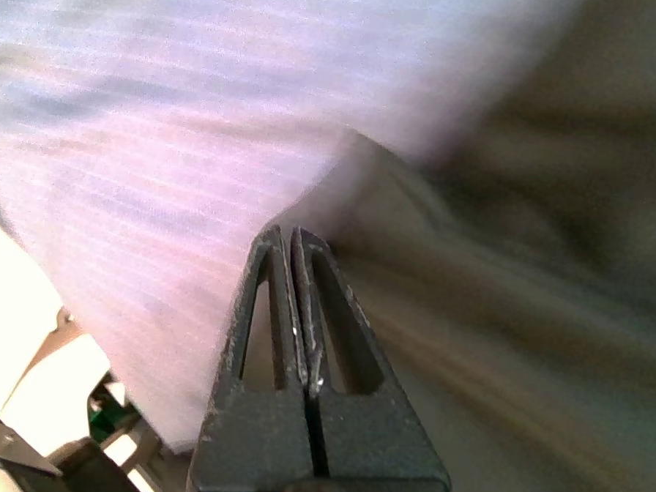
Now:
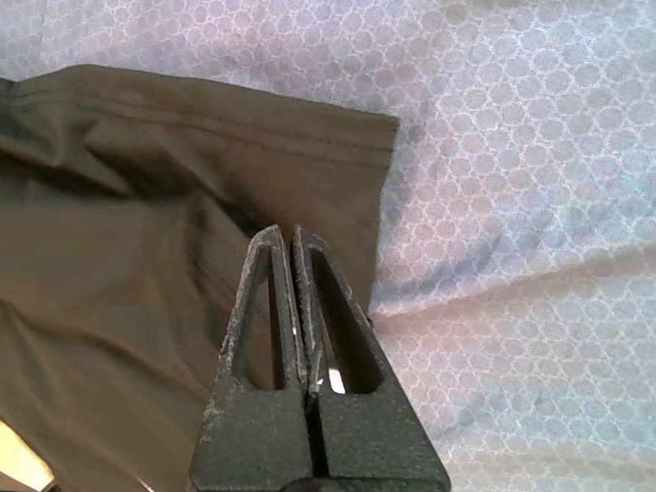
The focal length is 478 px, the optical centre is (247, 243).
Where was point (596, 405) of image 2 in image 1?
out of view
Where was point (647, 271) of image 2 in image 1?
out of view
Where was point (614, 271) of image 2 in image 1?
out of view
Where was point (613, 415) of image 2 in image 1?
out of view
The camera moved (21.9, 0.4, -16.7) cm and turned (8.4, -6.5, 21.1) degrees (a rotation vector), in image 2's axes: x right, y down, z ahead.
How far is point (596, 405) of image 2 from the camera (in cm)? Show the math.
Same point in image 1: out of view, so can't triangulate
Estimated depth ≈ 18.5 cm
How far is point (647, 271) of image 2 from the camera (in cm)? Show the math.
Same point in image 1: out of view, so can't triangulate
Estimated depth ≈ 16.4 cm
